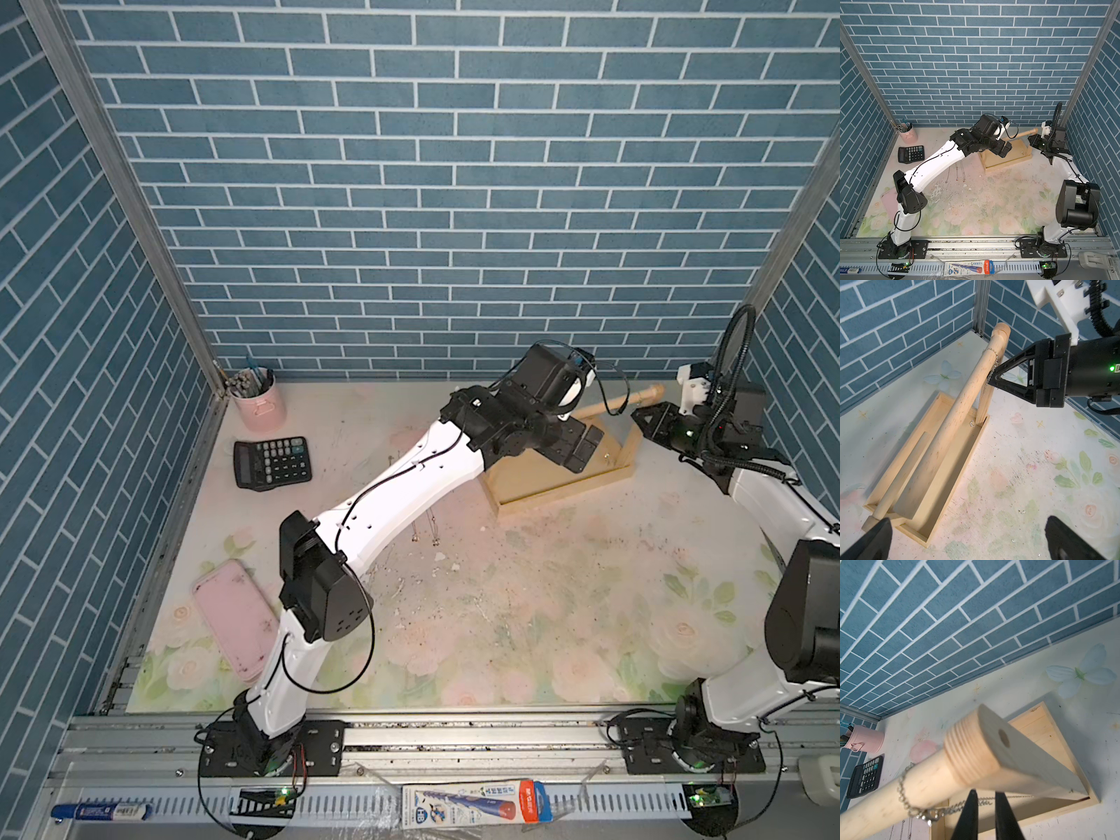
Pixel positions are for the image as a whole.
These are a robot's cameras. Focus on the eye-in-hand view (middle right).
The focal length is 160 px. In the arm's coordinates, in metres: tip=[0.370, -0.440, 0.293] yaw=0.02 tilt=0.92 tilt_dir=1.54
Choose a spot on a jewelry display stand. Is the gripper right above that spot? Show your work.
Jewelry display stand: at (938, 481)
Spot straight below the gripper: (959, 513)
Gap right in the image: about -0.051 m
Gap up in the image: about 0.063 m
Image right, in the arm's axes = (cos(yaw), sin(yaw)) = (cos(0.02), sin(0.02)) = (1.000, 0.020)
Image up, in the arm's axes = (-sin(yaw), cos(yaw)) = (-0.020, 1.000)
Move = gap right * image right + gap up * image up = -0.051 * (1.000, 0.020) + 0.063 * (-0.020, 1.000) = (-0.052, 0.062) m
New position = tip + move = (0.370, -0.440) + (-0.052, 0.062) = (0.318, -0.378) m
Length of the move = sqrt((-0.052)^2 + 0.062^2) = 0.081 m
Lined up (within 0.02 m)? 0.081 >= 0.02, so no
